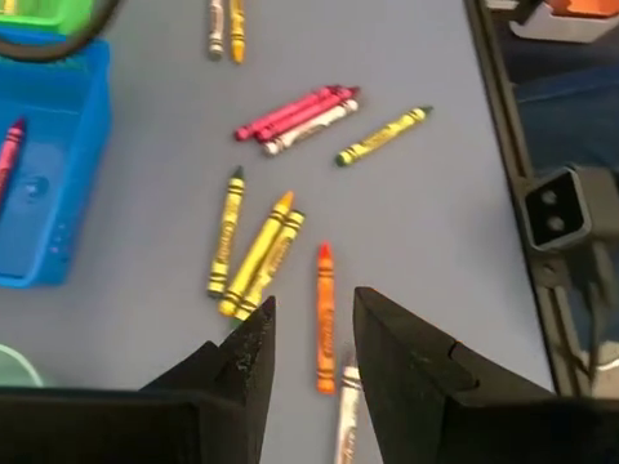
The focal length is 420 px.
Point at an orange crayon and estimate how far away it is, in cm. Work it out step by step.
Position in the image: (326, 382)
Endpoints: (326, 242), (326, 393)
Span in pixels = 393 - 242 = 151 px
Physical span ≈ 9.0 cm
Distance from the camera = focal length · physical span / span in pixels = 420 · 9.0 / 151 = 25.0 cm
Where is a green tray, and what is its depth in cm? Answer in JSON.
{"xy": [71, 18], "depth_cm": 28.0}
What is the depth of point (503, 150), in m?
0.310
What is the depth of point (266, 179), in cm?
28.6
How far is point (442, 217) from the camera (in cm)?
28.8
